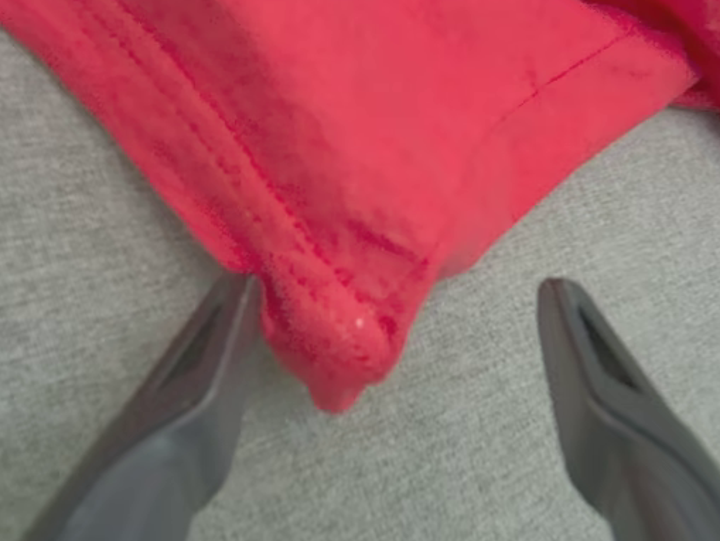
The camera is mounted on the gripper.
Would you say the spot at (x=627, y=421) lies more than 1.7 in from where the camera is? Yes.
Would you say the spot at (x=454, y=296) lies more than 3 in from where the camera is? Yes.
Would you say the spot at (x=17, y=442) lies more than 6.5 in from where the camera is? No.
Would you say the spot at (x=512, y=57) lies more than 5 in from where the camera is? Yes.
